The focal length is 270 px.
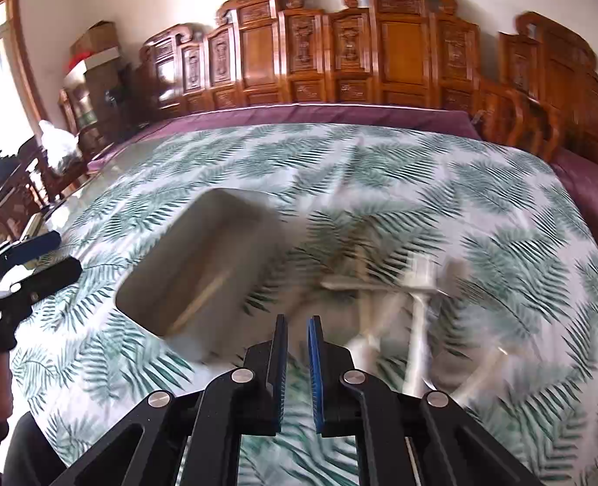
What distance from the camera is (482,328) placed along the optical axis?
0.21 metres

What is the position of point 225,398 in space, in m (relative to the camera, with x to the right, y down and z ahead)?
(-0.021, 0.044, 0.065)

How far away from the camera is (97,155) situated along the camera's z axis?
124.7 centimetres

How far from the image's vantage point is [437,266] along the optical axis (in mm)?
277

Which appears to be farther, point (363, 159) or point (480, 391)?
point (363, 159)

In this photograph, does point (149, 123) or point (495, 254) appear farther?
point (149, 123)

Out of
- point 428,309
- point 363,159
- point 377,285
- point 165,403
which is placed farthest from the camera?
point 363,159

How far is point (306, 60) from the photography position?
107.3 centimetres

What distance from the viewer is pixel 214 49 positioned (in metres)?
1.18

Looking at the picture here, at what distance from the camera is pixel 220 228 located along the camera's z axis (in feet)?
1.22

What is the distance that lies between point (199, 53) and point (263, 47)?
0.44 meters

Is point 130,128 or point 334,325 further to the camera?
point 130,128

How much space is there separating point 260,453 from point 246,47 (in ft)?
5.09

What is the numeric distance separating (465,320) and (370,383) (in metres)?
0.21

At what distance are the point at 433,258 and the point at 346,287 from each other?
0.371 feet

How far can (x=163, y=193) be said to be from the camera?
0.49 m

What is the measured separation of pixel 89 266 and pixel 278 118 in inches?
35.86

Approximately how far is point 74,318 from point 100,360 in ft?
0.38

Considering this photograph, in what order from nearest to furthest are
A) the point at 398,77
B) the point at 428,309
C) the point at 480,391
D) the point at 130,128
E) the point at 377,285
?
1. the point at 480,391
2. the point at 428,309
3. the point at 377,285
4. the point at 398,77
5. the point at 130,128

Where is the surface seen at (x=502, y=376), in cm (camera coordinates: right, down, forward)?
(19.1, 12.0, 17.3)

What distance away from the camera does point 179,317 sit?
27.3 cm

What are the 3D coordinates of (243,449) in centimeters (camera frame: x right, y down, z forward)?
(-4.6, 16.8, 16.9)

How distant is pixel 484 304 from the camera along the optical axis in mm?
231
